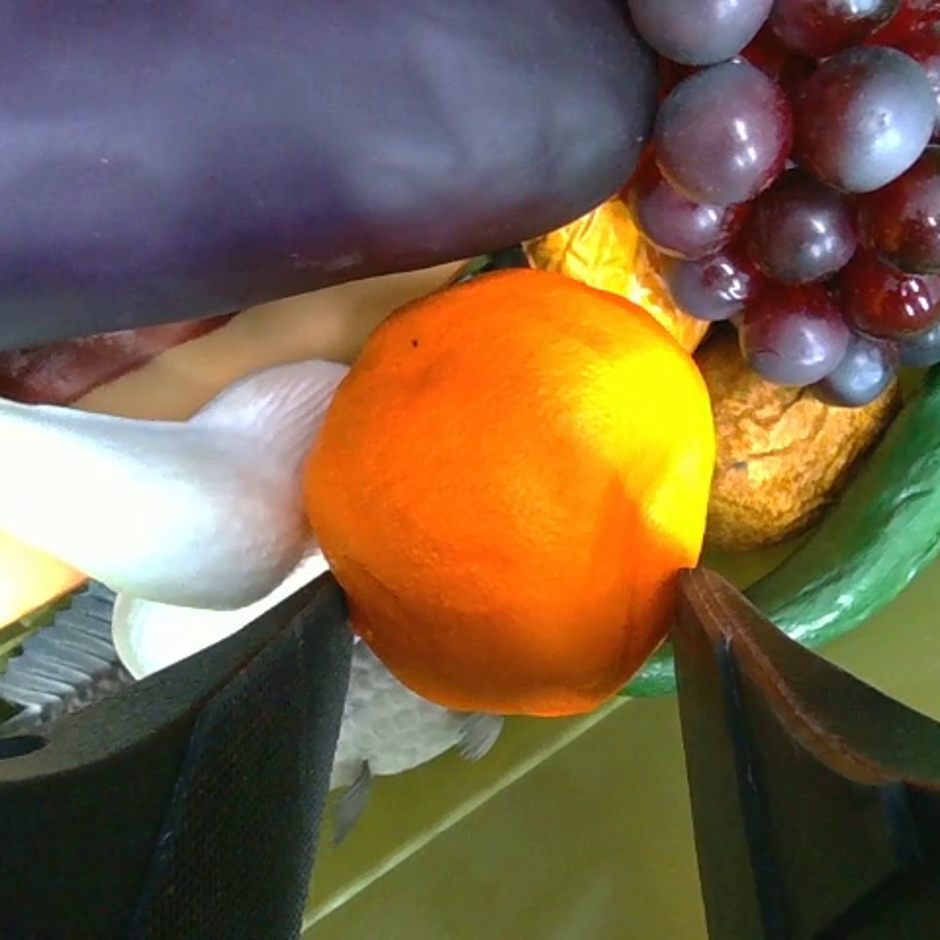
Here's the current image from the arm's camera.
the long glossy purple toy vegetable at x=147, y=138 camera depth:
10 centimeters
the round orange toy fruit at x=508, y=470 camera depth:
12 centimeters
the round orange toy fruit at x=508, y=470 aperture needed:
6 centimeters
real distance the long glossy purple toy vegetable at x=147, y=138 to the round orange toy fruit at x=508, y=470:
6 centimeters
